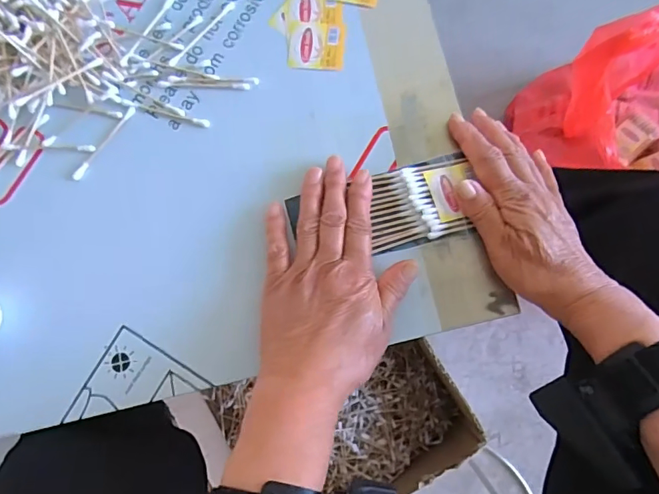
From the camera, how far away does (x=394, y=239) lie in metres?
0.352

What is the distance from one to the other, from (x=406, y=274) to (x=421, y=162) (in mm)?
90

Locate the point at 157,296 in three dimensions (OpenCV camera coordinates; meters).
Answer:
(-0.131, 0.037, 0.360)

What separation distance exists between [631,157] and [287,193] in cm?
55.0

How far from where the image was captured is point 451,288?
0.352 metres

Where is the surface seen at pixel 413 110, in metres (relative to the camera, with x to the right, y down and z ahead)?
(0.065, -0.106, 0.368)

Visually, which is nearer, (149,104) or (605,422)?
(605,422)

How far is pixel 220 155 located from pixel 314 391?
0.195 metres

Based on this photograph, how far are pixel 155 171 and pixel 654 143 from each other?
671mm

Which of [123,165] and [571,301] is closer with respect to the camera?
[571,301]

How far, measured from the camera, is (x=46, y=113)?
14.92 inches

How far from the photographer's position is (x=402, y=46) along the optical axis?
0.375 metres

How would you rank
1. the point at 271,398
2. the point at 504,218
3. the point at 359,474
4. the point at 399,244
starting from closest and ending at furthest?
the point at 271,398 < the point at 504,218 < the point at 399,244 < the point at 359,474

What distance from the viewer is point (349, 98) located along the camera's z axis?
374 millimetres

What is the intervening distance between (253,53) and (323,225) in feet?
0.518

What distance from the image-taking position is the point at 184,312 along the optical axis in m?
0.358

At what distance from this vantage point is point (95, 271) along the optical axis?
0.360m

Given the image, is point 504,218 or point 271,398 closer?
point 271,398

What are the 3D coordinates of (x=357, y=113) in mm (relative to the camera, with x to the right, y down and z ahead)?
(22, -104, 372)

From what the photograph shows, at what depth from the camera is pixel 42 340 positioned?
360 millimetres

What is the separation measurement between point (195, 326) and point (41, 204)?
160 mm

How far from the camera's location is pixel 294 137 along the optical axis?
0.374 metres

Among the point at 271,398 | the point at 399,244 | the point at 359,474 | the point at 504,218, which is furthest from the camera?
the point at 359,474
